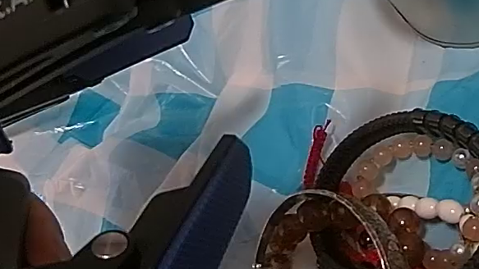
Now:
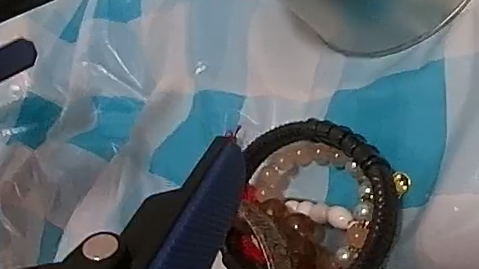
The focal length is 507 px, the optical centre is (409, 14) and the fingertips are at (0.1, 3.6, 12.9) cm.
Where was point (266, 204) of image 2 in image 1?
[368, 199]
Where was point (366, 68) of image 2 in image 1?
[468, 58]
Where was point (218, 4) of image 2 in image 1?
out of view
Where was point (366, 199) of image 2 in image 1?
out of view
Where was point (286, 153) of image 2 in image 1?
[385, 147]
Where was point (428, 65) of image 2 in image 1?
out of view
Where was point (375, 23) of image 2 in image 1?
[477, 12]
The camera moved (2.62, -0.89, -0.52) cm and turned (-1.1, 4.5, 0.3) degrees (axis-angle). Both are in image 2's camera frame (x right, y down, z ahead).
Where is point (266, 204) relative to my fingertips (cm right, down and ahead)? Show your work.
In image 1: (368, 199)
Lens distortion: too large to triangulate
Depth by eye: about 17.6 cm
Right of the camera: about -5.4 cm
Down from the camera: about 7.2 cm
Offset = (right, down, depth) - fingertips = (-5.4, 7.2, 17.6) - (0.1, 3.6, 12.9) = (-5.5, 3.6, 4.7) cm
Between the fingers? no
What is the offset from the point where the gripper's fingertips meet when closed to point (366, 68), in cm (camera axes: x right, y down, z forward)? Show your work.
In image 1: (468, 58)
Lens distortion: small
Without the rotation = (468, 58) rotated by (1.1, -4.5, -0.3) degrees = (428, 48)
Parallax in x = 428 - 366 = 62 px
Pixels from centre = 428 - 409 = 19 px
Depth = (focal length * move right - pixels from centre * move ahead) / parallax = (507 * 2.62 - 19 * (-0.52)) / 62 = (1328.34 - (-9.88)) / 62 = 1338.22 / 62 = 21.6 cm
Right of the camera = (x - centre x) * depth / focal length = (366 - 409) * 21.6 / 507 = -1.8 cm
Down from the camera = (y - centre y) * depth / focal length = (68 - 14) * 21.6 / 507 = 2.3 cm
Offset = (right, down, depth) - fingertips = (-1.8, 2.3, 21.6) - (0.1, 3.6, 12.9) = (-1.9, -1.3, 8.7) cm
Between the fingers? no
